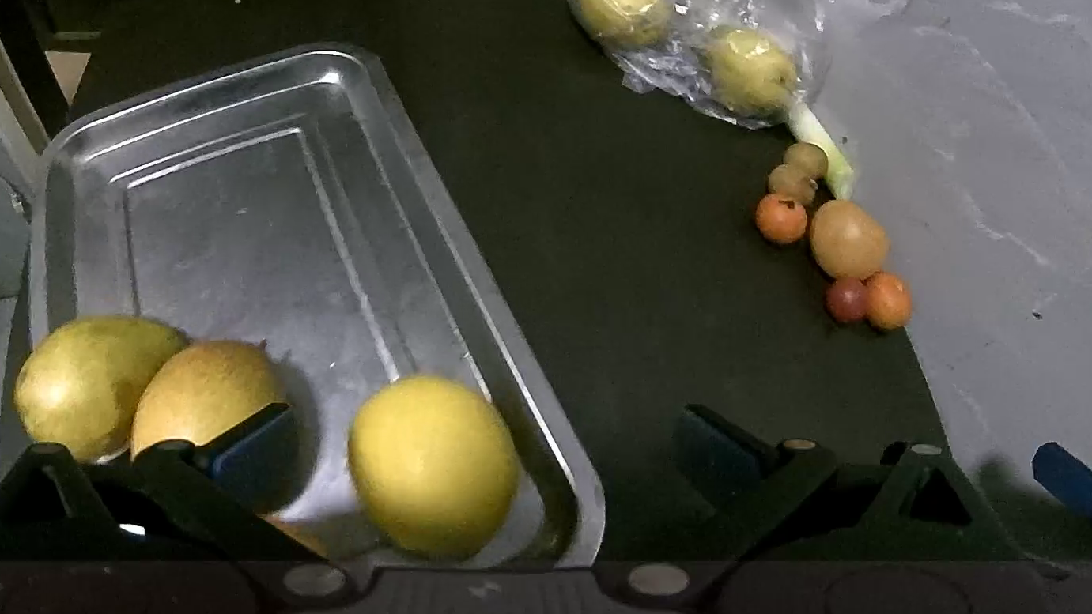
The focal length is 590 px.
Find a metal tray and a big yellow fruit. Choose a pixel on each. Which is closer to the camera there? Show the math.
Metal tray: at (268, 200), depth: about 27.2 cm
Big yellow fruit: at (435, 467), depth: about 16.8 cm
Depths: 16.8 < 27.2
Closer: big yellow fruit
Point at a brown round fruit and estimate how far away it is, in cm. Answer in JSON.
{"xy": [848, 242], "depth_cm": 27.0}
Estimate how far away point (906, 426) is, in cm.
25.2
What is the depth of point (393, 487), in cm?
16.7
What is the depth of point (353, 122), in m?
0.30
